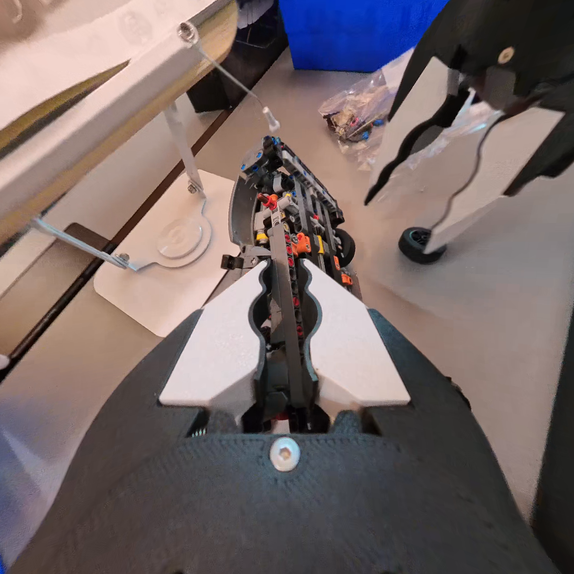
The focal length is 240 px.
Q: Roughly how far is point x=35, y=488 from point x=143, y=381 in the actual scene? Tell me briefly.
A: About 0.313 m apart.
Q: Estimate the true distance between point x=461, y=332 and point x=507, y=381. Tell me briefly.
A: Just about 0.049 m.
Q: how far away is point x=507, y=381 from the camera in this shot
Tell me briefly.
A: Depth: 0.205 m.
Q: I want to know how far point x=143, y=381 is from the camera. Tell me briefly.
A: 0.068 m.
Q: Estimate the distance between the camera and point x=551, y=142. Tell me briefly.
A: 0.121 m, roughly.
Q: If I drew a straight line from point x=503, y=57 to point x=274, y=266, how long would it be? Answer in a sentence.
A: It's about 0.159 m.
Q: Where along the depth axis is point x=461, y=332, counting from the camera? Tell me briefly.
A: Roughly 0.226 m from the viewpoint.
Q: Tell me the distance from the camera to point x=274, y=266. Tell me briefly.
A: 0.142 m, roughly.
